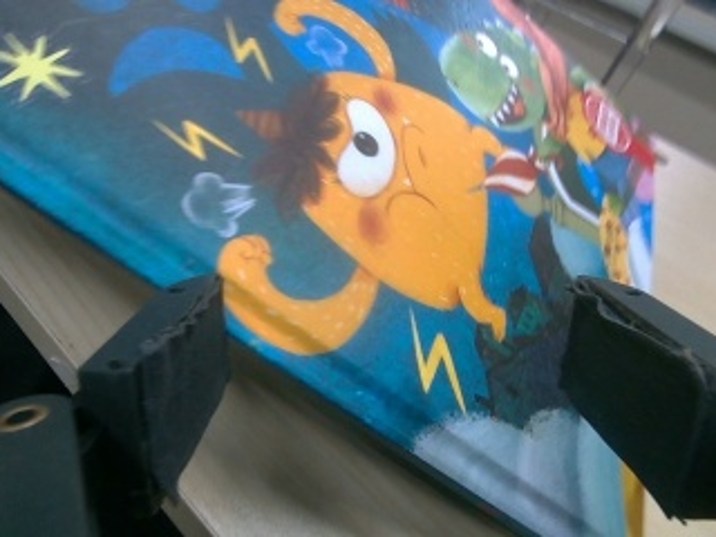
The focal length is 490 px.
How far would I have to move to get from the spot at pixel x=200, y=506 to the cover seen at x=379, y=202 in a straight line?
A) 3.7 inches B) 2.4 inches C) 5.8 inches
A) 3.7 inches
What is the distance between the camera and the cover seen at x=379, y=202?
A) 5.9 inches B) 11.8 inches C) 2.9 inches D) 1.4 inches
A) 5.9 inches
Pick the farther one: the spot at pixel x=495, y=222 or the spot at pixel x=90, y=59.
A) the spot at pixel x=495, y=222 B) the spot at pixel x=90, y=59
A) the spot at pixel x=495, y=222
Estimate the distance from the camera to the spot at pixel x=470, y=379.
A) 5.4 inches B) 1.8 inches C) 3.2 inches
A) 5.4 inches
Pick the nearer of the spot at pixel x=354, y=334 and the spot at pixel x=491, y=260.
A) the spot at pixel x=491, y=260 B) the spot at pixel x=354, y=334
B) the spot at pixel x=354, y=334
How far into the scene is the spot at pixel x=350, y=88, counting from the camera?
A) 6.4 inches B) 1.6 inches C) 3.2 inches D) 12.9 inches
A) 6.4 inches
